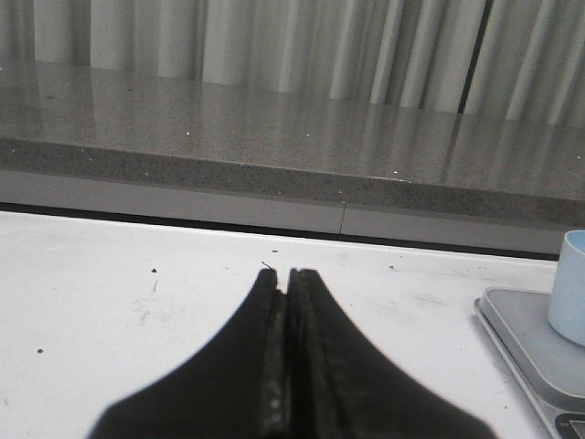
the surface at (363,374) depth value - 7.1 centimeters.
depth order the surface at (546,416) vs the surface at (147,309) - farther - The surface at (147,309).
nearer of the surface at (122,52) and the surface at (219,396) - The surface at (219,396).
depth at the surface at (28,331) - 37.4 centimeters.
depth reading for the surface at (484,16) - 112.1 centimeters.
